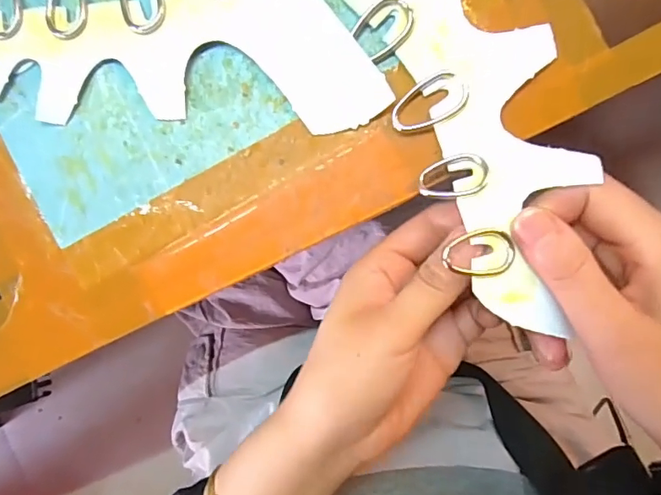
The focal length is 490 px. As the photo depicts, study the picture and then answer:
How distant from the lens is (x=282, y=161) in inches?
8.99

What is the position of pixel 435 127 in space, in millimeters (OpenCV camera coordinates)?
(45, -52, 221)

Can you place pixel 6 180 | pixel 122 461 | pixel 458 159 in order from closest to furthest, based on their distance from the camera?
pixel 458 159
pixel 6 180
pixel 122 461

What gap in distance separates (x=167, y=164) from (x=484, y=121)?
144mm

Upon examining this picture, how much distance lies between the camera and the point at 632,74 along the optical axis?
21.7 centimetres

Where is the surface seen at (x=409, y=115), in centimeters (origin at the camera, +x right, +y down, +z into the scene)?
(3.4, -5.8, 22.3)

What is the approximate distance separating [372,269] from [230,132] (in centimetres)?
9.2

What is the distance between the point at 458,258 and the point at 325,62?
0.334 feet

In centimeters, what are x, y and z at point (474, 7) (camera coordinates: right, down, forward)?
(6.0, -10.0, 21.5)

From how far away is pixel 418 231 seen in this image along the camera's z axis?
232 millimetres

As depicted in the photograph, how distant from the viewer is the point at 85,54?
22.6 centimetres

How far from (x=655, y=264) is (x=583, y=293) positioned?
0.03 m

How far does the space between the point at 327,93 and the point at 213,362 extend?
0.28 meters

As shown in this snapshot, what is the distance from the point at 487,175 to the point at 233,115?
116mm

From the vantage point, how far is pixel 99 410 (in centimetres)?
111.3

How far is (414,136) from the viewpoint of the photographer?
0.731 ft

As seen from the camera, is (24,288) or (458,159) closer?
(458,159)

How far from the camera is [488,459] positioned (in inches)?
12.92

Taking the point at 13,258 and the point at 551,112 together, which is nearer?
the point at 551,112

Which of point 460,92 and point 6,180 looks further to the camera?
point 6,180

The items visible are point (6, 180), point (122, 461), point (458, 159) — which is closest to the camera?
point (458, 159)

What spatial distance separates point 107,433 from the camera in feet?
3.71

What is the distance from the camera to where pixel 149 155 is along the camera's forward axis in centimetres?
23.1
